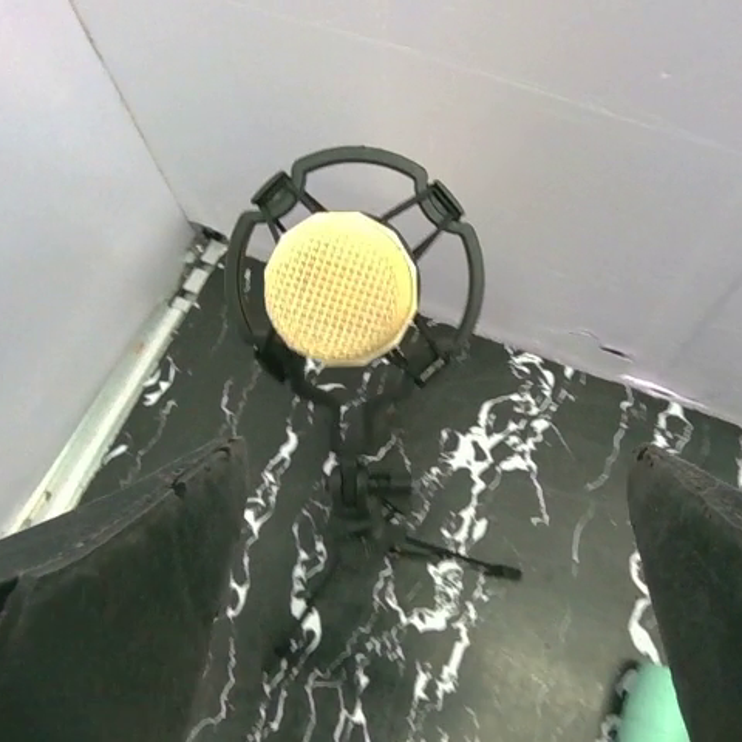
<question>For the next grasp on the round-based mic stand near column 368, row 490, shift left or shift right?</question>
<answer>left</answer>
<question>Ignoring left-right and up-down, how far ahead of the fingers along the tool axis is the round-based mic stand near column 368, row 490 in centimetres?</question>
<answer>14.9</answer>
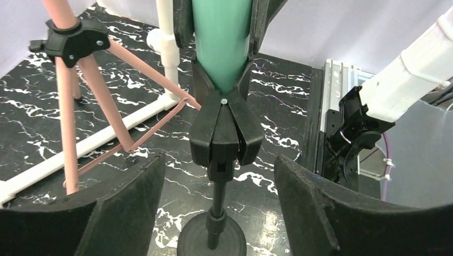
<question>For the next grasp on the pink tripod leg near column 65, row 79, shift left or shift right?</question>
<answer>left</answer>
<question>Ignoring left-right and up-down, how far ahead of the fingers along the tool axis is the pink tripod leg near column 65, row 79 in centimetres?</question>
<answer>10.2</answer>
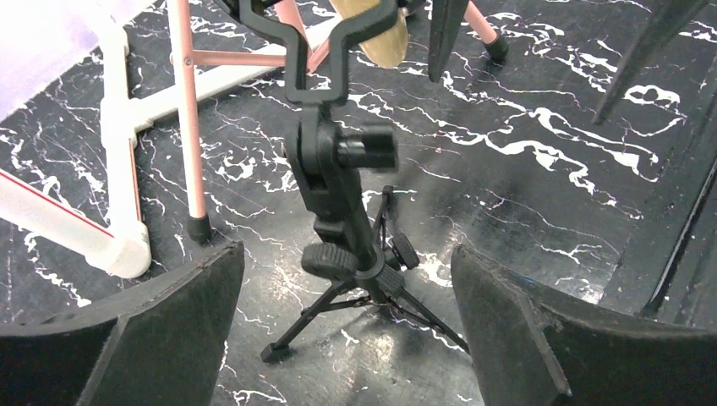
<question>For the next grasp on the pink tripod leg near column 494, row 41, shift left or shift right?</question>
<answer>right</answer>
<question>Ignoring left-right and up-down, how far ahead of the fingers along the tool axis is the pink tripod leg near column 494, row 41 in centimetres?</question>
<answer>27.4</answer>
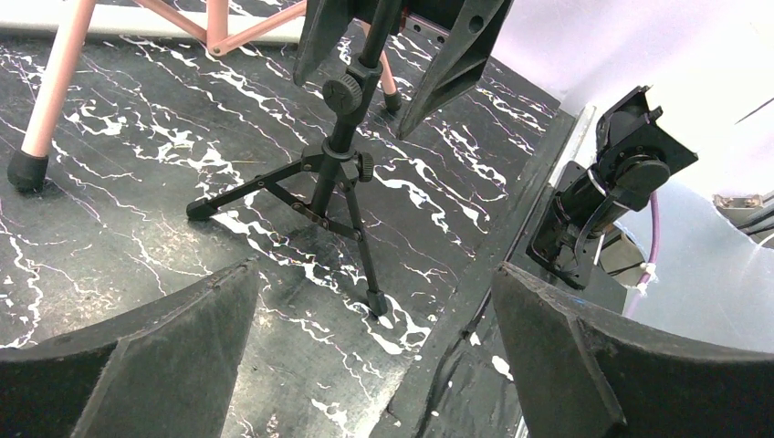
<question>For the next grasp on the black tripod feet near column 27, row 166, shift left or shift right?</question>
<answer>left</answer>
<question>Ignoring left-right and up-down, how far ahead of the fingers along the tool axis is the black tripod feet near column 27, row 166 in centimetres?</question>
<answer>11.9</answer>
